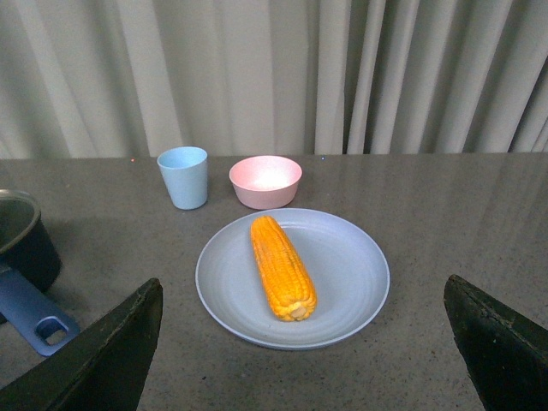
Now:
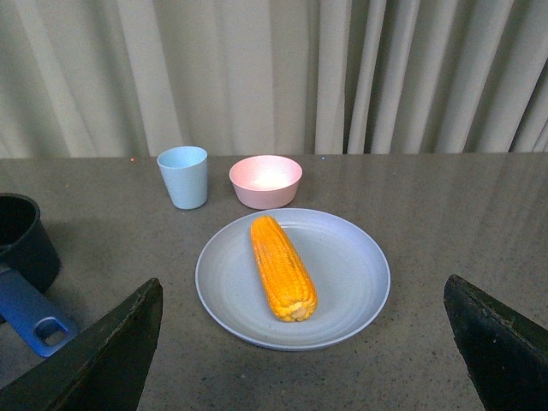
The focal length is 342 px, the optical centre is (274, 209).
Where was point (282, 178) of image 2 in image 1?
[282, 178]
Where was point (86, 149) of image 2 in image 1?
[86, 150]
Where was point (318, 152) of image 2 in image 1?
[317, 153]
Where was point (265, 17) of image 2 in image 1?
[264, 18]
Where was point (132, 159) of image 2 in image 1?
[132, 160]
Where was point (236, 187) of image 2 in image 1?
[236, 188]
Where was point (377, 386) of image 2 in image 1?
[376, 385]
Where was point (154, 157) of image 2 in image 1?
[154, 158]
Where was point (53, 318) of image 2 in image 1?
[54, 318]
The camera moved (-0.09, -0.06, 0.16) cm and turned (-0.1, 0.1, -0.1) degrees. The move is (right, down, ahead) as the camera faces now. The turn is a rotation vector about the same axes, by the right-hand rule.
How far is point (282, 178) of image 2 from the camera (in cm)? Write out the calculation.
Same point in image 1: (282, 178)
Lens distortion: small
Without the rotation = (282, 178) rotated by (0.1, -0.1, 0.1) degrees = (281, 177)
Disparity in x = 281 - 282 = -1 px, too small to triangulate
Depth ≈ 60.7 cm
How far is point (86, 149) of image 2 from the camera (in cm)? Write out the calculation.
Same point in image 1: (86, 150)
Lens distortion: small
Without the rotation = (86, 150) rotated by (0.1, -0.1, 0.1) degrees = (85, 149)
Disparity in x = 85 - 86 = -1 px, too small to triangulate
Depth ≈ 73.1 cm
